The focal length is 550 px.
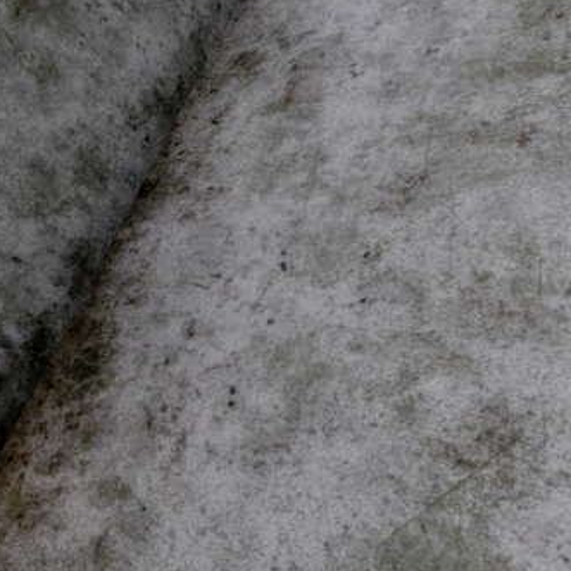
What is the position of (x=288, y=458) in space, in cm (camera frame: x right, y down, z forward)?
(1, 44, 140)

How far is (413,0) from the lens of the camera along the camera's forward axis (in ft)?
6.94

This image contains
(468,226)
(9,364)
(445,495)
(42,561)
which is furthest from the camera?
(9,364)

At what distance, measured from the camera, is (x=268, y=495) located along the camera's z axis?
1.38 m

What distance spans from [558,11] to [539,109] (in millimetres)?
424

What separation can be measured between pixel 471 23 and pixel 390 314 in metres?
1.14

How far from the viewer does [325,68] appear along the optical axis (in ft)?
7.13

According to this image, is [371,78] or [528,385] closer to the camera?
[528,385]

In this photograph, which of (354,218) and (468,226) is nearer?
(468,226)

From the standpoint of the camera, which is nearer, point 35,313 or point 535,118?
point 535,118

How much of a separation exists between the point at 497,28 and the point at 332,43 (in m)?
0.68

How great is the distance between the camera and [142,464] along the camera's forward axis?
5.33 feet

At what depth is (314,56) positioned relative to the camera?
2.25 meters

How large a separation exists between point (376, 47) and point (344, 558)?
1.75 meters

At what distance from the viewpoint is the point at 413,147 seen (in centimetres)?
173

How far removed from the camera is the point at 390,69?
197cm

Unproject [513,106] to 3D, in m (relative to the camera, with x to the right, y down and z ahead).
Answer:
(0.69, -0.54, 1.61)

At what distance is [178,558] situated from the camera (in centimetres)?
142

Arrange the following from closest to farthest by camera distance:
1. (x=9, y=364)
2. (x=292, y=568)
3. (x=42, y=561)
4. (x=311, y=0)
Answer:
(x=292, y=568)
(x=42, y=561)
(x=9, y=364)
(x=311, y=0)

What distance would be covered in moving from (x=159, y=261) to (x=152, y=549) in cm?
99

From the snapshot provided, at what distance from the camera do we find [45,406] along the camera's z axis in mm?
1968

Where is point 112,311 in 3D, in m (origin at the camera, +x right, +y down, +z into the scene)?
(-0.62, 0.09, 2.05)

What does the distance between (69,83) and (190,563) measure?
1.70 metres
